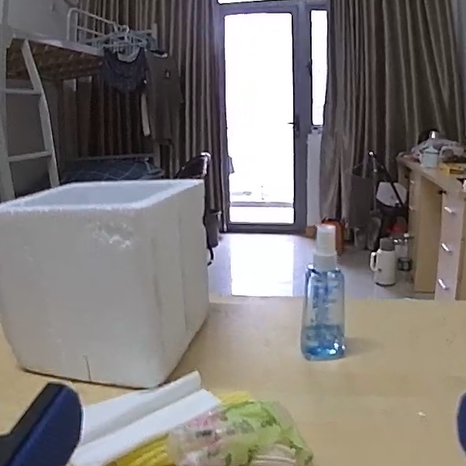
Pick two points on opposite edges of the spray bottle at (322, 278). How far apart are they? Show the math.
Physical size: about 13.2 cm
Opposite edges: (322, 222), (322, 360)
Size in pixels = 360 - 222 = 138 px
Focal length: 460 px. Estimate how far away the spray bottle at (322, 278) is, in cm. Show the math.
Distance from the camera = focal length * physical size / size in pixels = 460 * 13.2 / 138 = 44.0 cm
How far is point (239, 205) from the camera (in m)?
4.049
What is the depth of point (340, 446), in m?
0.307
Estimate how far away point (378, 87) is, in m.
3.396
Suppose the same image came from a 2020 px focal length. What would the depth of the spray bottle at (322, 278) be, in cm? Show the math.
Distance from the camera = focal length * physical size / size in pixels = 2020 * 13.2 / 138 = 193.2 cm
